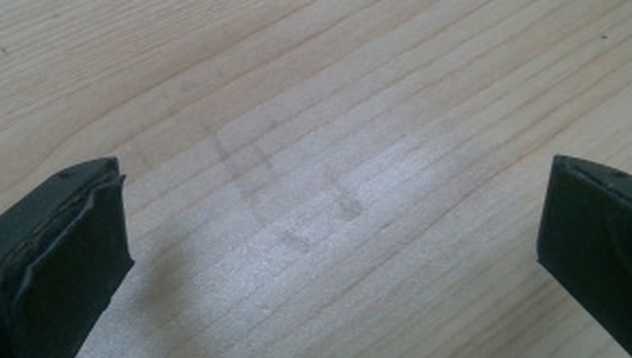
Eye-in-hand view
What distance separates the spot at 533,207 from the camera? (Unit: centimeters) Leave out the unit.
12.2

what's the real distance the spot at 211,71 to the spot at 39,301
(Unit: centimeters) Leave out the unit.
8.6

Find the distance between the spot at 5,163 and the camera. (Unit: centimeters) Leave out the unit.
12.0

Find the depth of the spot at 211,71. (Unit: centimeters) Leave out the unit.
13.3

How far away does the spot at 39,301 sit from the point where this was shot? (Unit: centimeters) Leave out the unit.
6.3

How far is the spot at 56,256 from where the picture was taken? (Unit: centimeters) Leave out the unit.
6.7

